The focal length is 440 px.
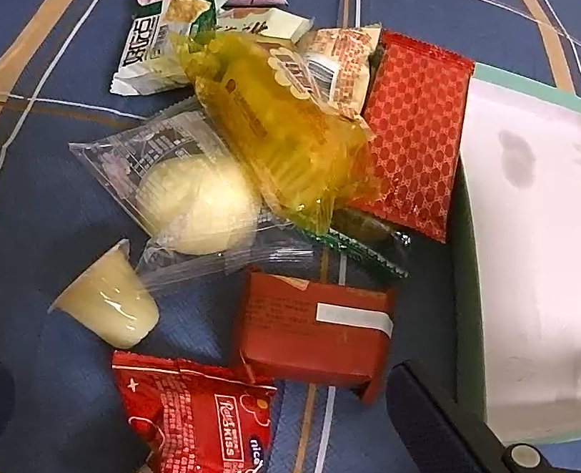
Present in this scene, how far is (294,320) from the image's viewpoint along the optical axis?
0.183 meters

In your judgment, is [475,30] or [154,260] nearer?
[154,260]

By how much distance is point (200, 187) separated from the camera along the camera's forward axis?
0.577 feet

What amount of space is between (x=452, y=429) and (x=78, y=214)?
0.201m

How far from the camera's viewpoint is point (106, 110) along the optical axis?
0.239 m

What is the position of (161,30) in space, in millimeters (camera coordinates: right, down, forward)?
(-72, -123, 233)

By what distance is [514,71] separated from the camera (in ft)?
1.048

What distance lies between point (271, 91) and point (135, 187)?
0.071 m

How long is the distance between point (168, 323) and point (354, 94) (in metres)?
0.149

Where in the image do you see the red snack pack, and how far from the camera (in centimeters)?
(190, 461), 13.4 centimeters

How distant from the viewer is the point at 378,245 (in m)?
0.224

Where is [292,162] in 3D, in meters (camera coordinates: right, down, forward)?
(0.001, -0.027, 0.164)

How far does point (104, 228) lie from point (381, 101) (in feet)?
0.528

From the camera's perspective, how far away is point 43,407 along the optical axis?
170 millimetres

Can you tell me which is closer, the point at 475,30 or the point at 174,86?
the point at 174,86

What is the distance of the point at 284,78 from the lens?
168 millimetres

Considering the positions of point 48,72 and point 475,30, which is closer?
point 48,72

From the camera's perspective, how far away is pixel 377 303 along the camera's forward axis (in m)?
0.194
